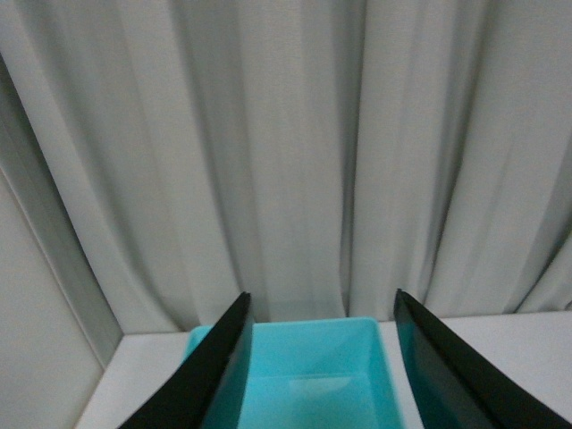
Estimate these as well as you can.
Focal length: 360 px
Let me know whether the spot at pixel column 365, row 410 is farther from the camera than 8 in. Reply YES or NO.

YES

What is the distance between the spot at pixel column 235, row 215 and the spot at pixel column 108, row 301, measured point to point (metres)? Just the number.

0.257

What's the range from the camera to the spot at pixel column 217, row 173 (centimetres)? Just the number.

42.6

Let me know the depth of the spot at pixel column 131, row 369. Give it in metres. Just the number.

0.543

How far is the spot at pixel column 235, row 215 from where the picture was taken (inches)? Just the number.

18.0

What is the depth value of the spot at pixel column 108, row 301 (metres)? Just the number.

0.540

